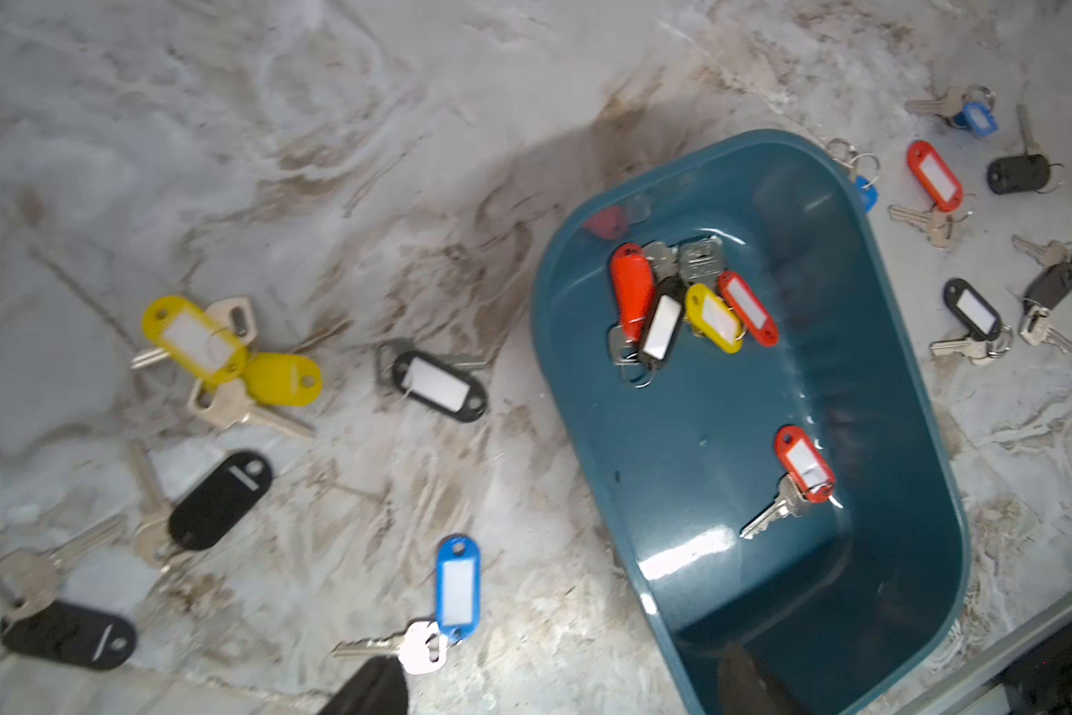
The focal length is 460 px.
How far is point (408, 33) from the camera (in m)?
0.223
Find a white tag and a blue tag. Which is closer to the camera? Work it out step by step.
White tag: pixel (739, 293), depth ≈ 25.7 cm
Blue tag: pixel (460, 554), depth ≈ 23.2 cm
Comparison: 23.2 < 25.7
Answer: blue tag
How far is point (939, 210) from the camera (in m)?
0.298
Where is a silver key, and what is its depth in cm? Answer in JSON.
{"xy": [418, 645], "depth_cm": 23.0}
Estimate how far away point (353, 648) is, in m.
0.223
